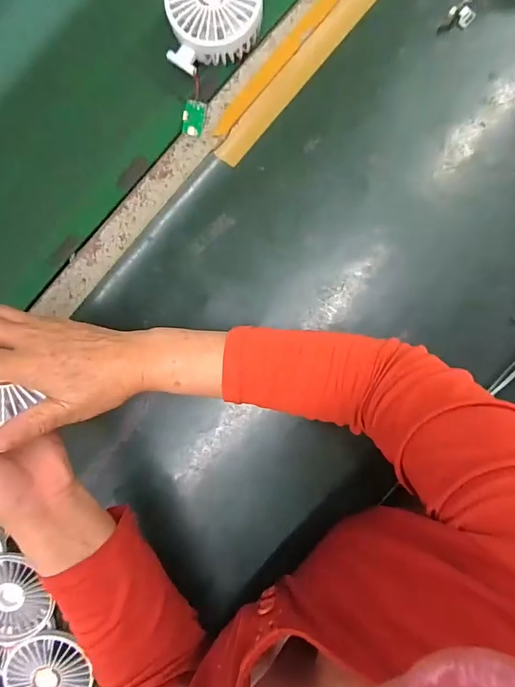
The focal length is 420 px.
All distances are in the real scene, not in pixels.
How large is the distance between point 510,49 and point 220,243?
0.327 metres

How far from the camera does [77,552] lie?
0.334 m

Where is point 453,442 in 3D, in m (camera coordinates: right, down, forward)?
(0.123, 0.062, 0.258)

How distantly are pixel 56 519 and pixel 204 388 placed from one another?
0.499ft

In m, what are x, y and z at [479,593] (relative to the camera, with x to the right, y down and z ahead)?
(0.103, 0.116, 0.187)

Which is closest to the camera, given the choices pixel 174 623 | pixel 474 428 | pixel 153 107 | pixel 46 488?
pixel 474 428

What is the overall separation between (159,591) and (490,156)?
506 millimetres

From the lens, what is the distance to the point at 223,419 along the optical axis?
0.450 meters

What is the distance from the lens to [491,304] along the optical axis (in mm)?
403

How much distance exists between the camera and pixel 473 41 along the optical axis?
1.314ft

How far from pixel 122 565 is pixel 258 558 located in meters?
0.141

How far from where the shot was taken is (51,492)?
327mm

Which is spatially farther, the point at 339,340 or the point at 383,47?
the point at 383,47

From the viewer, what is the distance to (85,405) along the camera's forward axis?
1.074ft

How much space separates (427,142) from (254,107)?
0.565ft

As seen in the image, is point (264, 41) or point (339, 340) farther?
point (264, 41)

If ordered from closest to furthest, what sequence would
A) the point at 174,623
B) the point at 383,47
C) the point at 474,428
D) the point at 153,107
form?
1. the point at 474,428
2. the point at 174,623
3. the point at 383,47
4. the point at 153,107

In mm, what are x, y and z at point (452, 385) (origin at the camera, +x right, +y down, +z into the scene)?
(136, 30, 288)

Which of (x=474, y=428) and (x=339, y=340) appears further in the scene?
(x=339, y=340)

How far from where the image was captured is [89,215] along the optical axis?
482 millimetres

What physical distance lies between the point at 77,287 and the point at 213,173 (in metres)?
0.180

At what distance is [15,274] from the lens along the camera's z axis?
491 mm

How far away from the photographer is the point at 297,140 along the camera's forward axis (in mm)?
421
